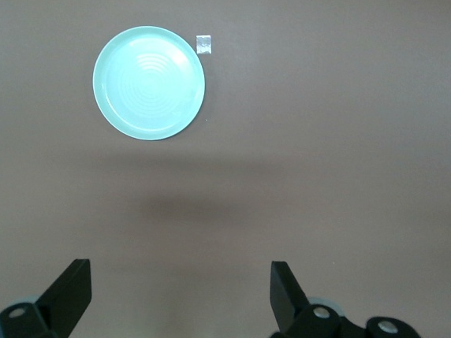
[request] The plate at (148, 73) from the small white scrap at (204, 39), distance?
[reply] About 10.9 centimetres.
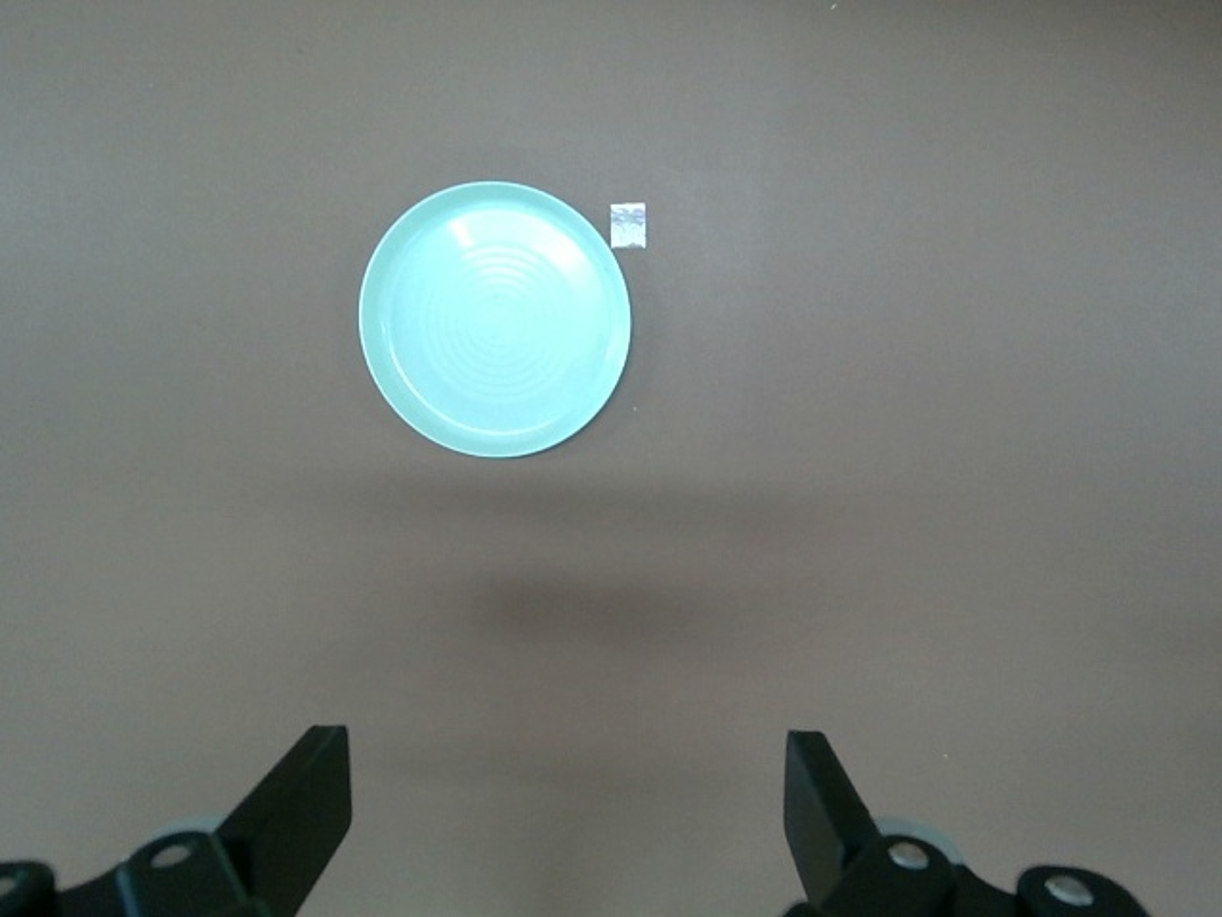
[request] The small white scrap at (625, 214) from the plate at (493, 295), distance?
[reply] About 10.6 centimetres.
